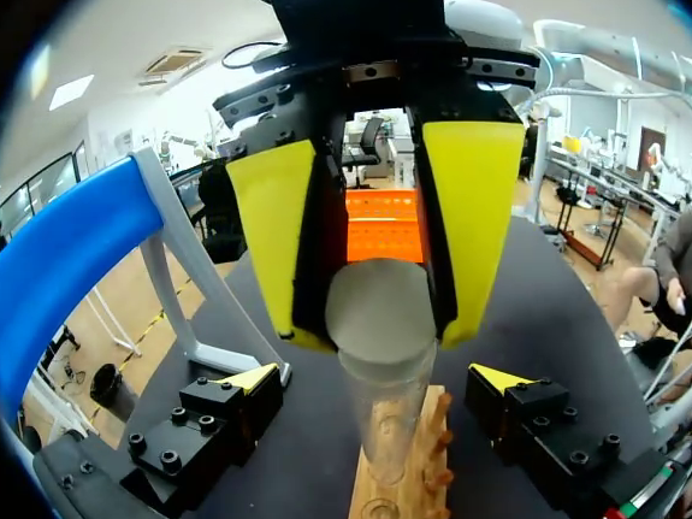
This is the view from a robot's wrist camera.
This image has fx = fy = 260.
the spot at (344, 467) depth: 178 mm
lens-to-spot at (415, 458) distance: 163 mm
greater camera distance (the spot at (261, 349), the spot at (438, 104)): the spot at (261, 349)
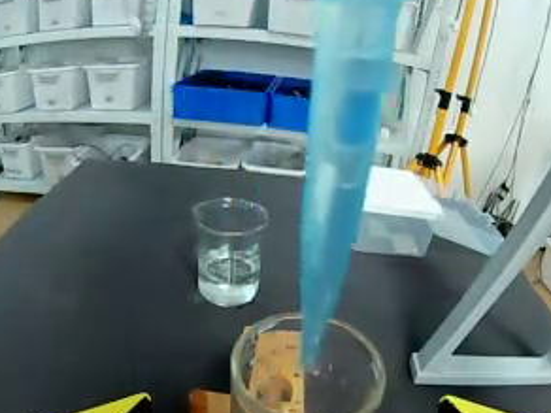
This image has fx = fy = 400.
the spot at (100, 125) depth: 2090 mm
lens-to-spot at (68, 95) distance: 1753 mm
greater camera distance (the spot at (227, 408), the spot at (172, 225)): the spot at (172, 225)
